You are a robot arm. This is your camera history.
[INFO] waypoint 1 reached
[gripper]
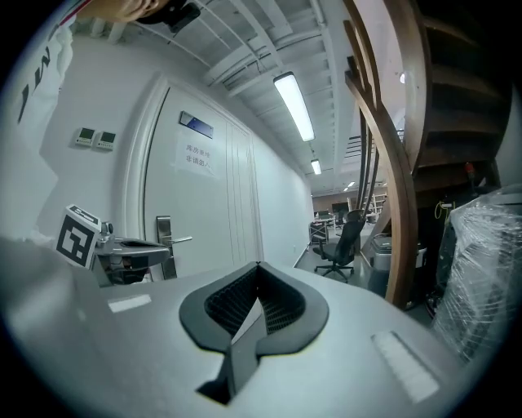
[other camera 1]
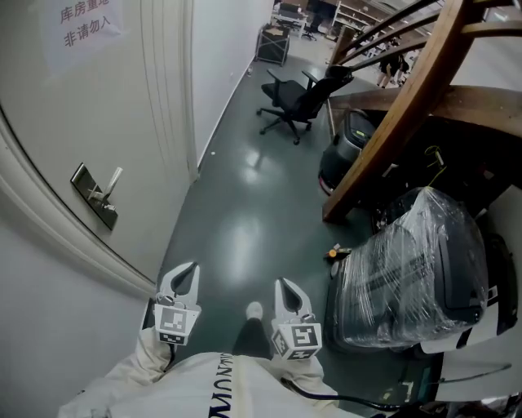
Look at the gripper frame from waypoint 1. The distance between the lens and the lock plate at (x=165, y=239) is 50.1 centimetres.
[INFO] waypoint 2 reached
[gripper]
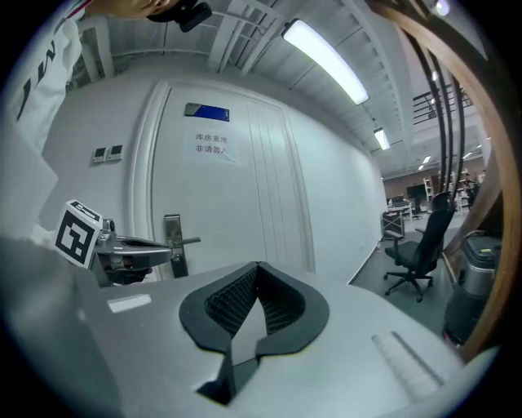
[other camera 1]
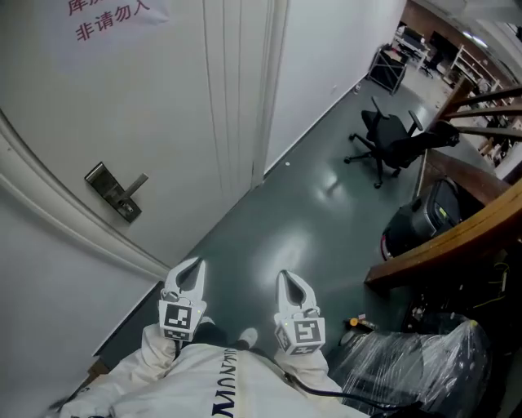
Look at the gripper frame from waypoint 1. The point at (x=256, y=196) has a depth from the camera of 122.4 centimetres.
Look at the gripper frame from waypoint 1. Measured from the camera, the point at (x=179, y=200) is 59.5 centimetres away.
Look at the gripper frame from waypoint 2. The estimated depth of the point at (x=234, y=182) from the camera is 66.0 centimetres.
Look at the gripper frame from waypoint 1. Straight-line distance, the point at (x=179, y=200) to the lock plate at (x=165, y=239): 21.9 centimetres.
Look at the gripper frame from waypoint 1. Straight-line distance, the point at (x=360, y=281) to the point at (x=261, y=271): 210.8 centimetres.
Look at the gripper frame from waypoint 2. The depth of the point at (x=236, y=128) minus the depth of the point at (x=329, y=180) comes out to -44.1 centimetres.
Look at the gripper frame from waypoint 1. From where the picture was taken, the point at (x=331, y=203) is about 357.9 centimetres away.
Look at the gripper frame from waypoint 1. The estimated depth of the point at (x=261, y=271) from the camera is 9.7 centimetres.
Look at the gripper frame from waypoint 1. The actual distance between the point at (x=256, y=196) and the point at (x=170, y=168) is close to 80.5 centimetres.
